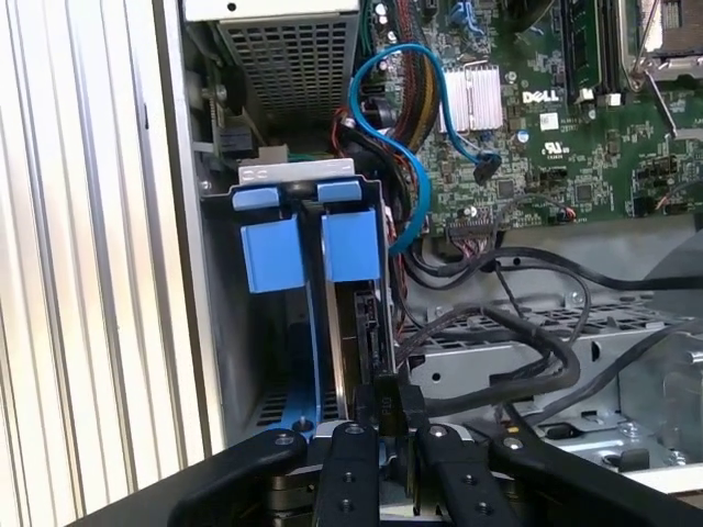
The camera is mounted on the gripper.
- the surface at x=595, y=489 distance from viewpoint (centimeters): 8.7
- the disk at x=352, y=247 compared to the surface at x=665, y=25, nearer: disk at x=352, y=247
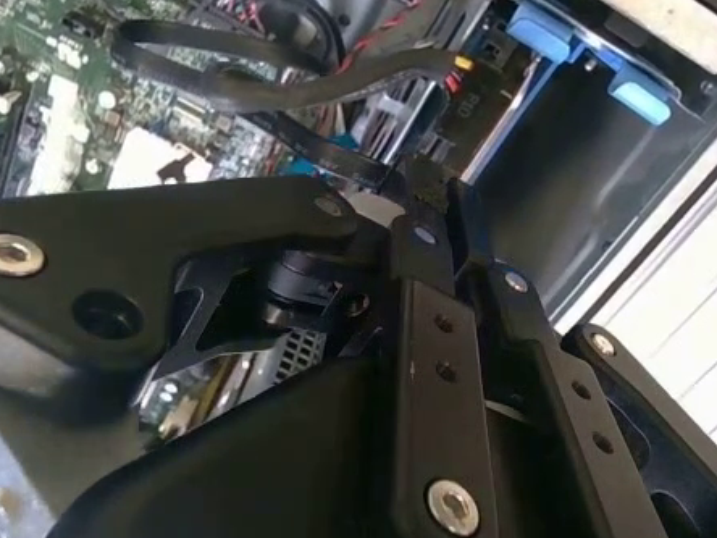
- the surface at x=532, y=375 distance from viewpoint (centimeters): 9.7
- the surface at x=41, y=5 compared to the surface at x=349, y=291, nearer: surface at x=349, y=291
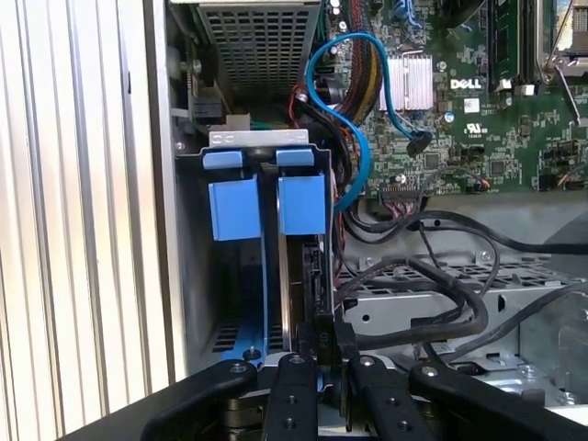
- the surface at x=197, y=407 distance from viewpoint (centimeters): 9.4
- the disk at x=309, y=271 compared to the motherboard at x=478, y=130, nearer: disk
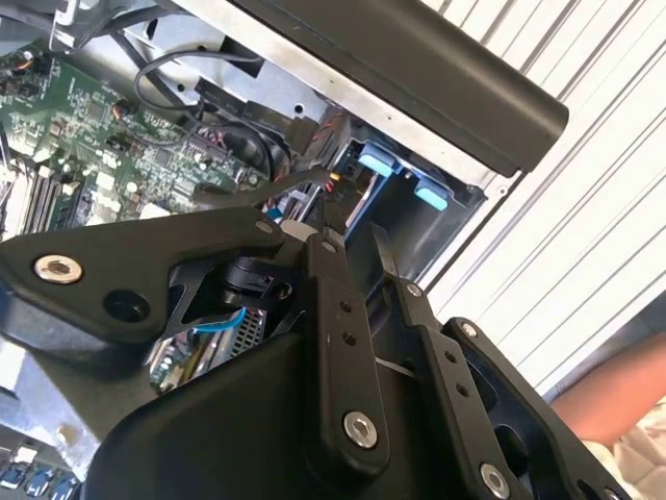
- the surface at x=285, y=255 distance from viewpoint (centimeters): 11.3
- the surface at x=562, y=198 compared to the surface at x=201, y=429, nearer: surface at x=201, y=429
